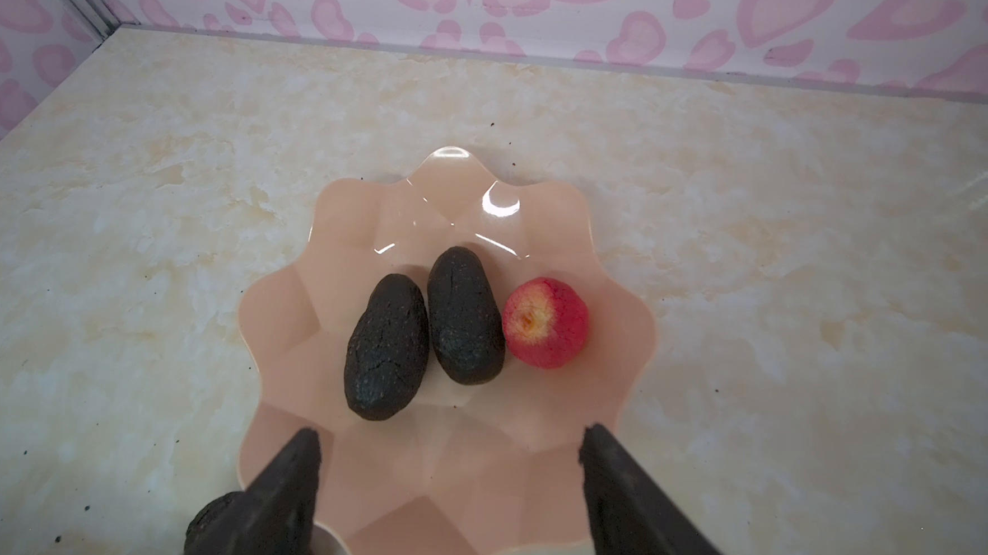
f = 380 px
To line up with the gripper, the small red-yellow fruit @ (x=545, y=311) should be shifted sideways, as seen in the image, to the left.
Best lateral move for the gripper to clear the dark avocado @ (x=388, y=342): right.
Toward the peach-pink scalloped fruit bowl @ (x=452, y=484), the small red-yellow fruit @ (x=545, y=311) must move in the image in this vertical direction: down.
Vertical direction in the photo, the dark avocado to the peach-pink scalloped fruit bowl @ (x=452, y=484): down.
